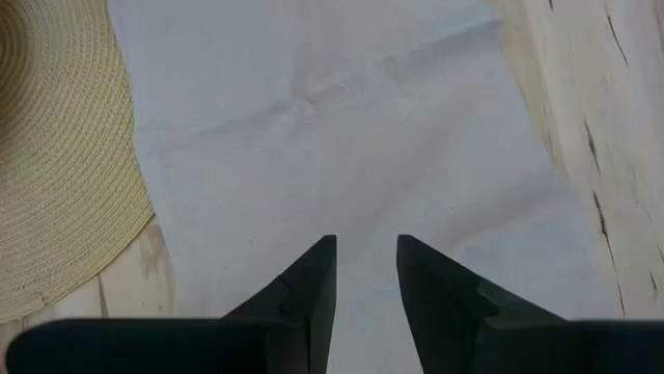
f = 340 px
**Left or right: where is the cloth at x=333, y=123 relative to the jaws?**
Left.

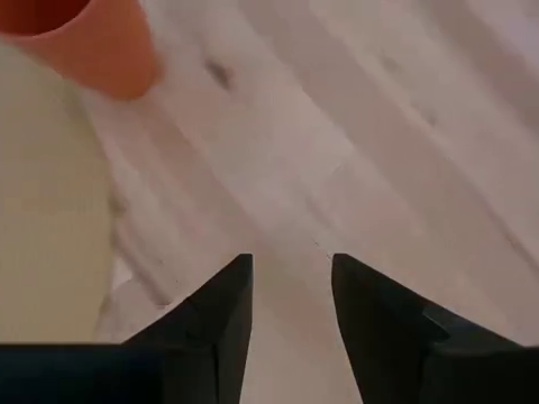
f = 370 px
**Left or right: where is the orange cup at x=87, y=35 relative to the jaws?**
Left.

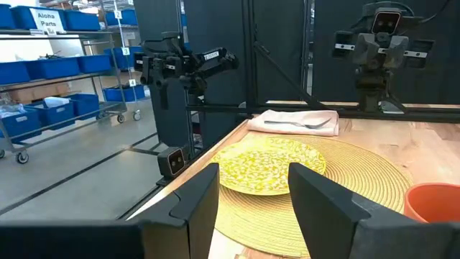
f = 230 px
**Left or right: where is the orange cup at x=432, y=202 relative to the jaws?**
Right.

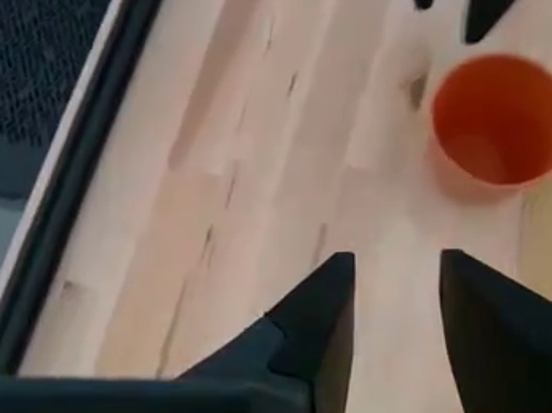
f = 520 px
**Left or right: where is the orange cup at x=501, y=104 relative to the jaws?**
Right.

